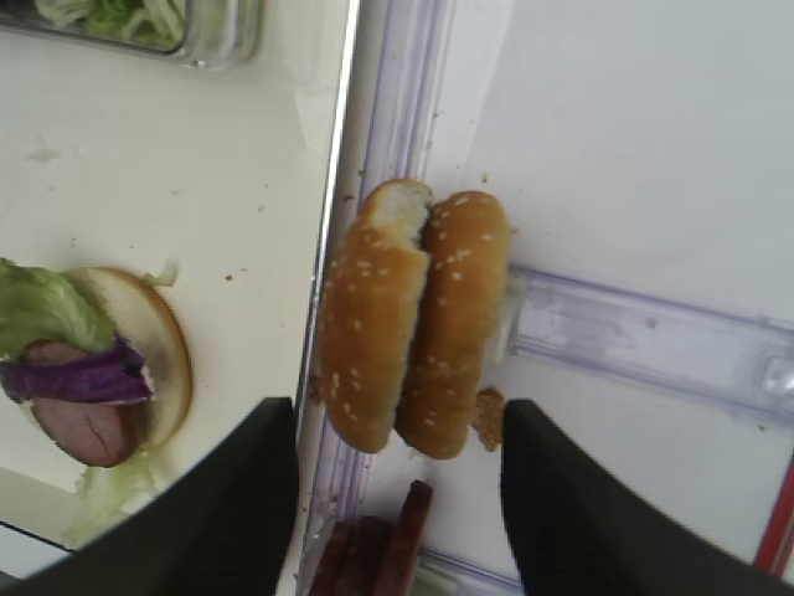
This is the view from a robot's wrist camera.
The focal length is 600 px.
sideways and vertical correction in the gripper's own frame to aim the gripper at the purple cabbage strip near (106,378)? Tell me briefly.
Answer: It's 11.2 centimeters to the left and 4.7 centimeters down.
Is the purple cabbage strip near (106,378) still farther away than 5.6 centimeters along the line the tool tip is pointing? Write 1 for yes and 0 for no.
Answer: 1
